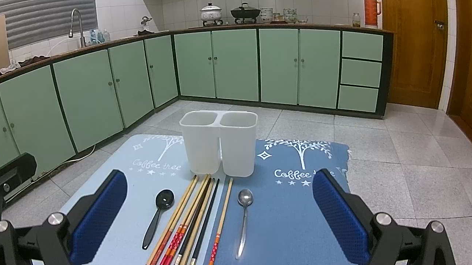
Approaching the black spoon at 165,198 to sweep it apart from the metal spoon at 244,196: come at it from the left or right, in camera terms? -> right
In which direction, right or left, would the black spoon at 165,198 travel across the frame if it were brought toward the middle? -> right
